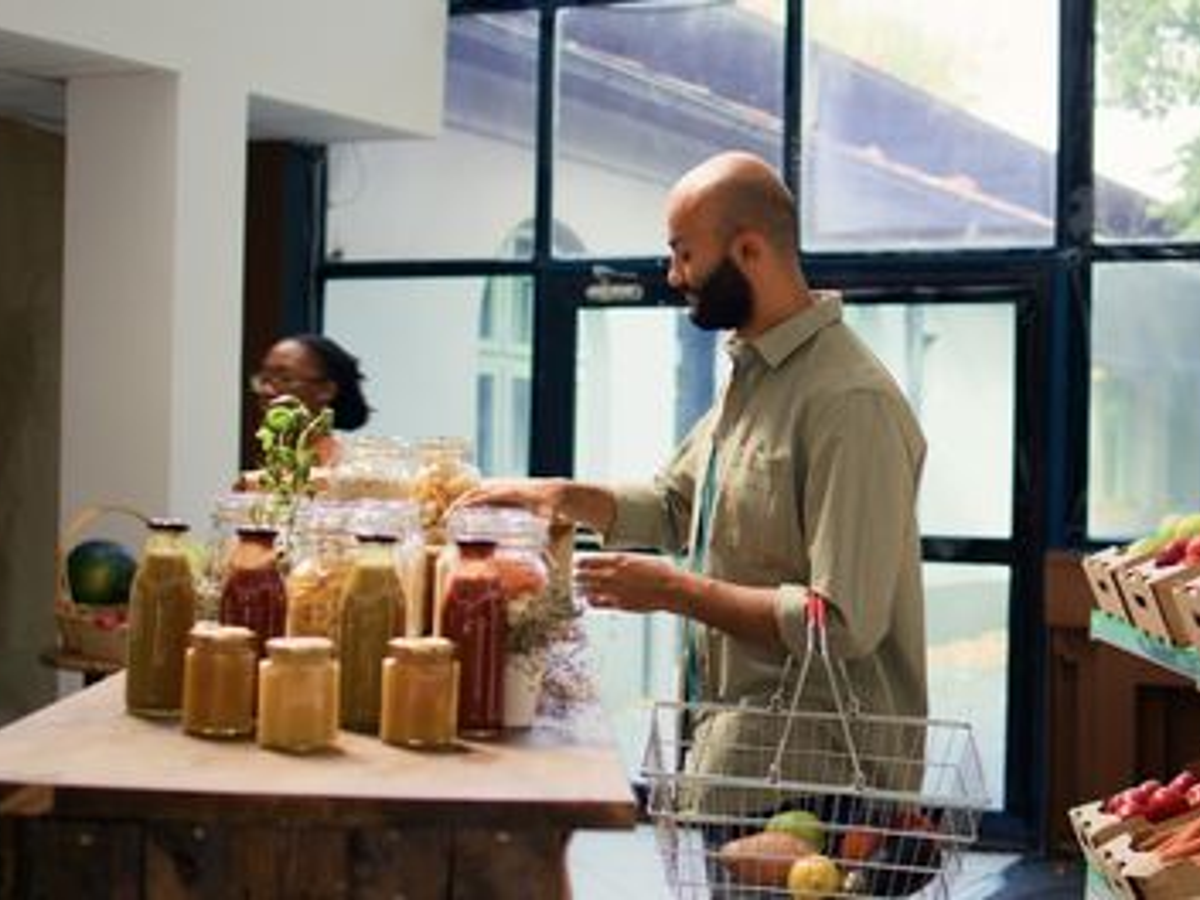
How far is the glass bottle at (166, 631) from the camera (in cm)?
204.9
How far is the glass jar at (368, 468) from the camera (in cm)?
256.4
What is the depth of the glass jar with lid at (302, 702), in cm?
186.4
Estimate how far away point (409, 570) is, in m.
2.129
